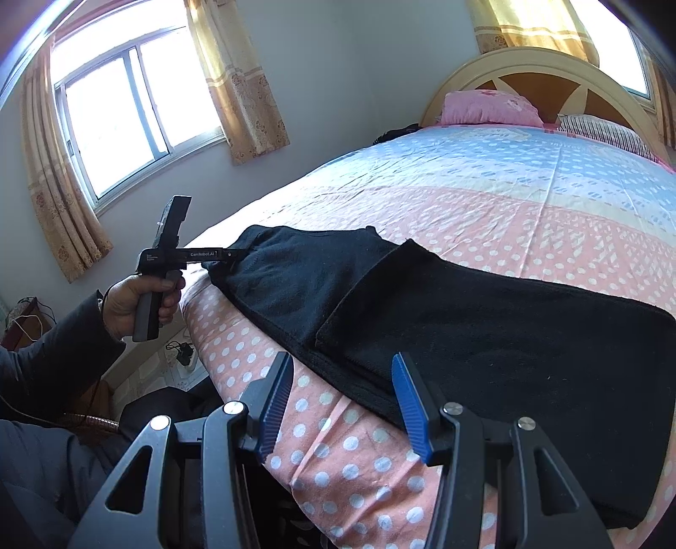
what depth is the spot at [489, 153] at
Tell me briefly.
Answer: That's 20.8 inches.
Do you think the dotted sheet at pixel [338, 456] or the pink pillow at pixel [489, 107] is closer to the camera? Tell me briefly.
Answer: The dotted sheet is nearer.
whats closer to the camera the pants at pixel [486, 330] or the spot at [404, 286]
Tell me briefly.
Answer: The pants at pixel [486, 330] sit closer.
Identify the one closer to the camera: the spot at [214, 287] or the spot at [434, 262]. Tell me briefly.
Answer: the spot at [434, 262]
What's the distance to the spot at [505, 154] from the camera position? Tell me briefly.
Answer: Depth: 20.1 inches.
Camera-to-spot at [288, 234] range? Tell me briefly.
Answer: It's 14.7 inches away.
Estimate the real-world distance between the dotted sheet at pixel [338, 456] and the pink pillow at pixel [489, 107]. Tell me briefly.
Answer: I'd say 59.1 inches.
